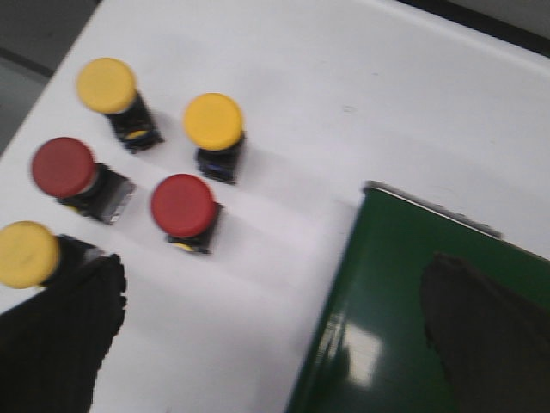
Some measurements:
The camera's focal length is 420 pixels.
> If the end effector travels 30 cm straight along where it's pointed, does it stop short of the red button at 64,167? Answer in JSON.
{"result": false}
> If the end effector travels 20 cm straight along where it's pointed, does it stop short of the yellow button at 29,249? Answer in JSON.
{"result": false}
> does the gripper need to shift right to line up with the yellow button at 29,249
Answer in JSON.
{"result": false}
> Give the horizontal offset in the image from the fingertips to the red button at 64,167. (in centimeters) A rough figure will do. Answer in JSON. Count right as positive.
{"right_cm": -12}
